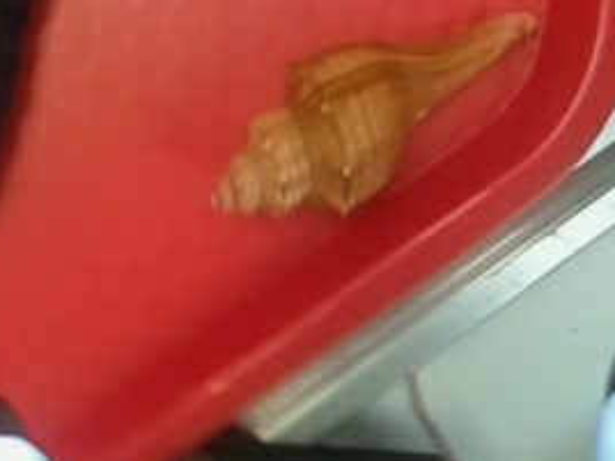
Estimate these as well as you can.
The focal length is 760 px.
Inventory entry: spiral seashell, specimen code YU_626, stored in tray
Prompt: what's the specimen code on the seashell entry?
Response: The specimen code is YU_626.

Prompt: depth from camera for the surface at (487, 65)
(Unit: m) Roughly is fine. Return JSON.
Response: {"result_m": 0.18}

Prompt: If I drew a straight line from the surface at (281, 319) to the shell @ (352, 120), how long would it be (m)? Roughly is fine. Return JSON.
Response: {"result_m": 0.05}

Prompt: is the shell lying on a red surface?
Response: Yes, it is.

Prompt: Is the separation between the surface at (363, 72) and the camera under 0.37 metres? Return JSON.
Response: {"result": true}

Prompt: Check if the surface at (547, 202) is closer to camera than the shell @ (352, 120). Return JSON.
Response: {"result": false}

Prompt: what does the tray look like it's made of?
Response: It looks like it's made of plastic.

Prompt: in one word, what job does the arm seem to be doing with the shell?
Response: Picking

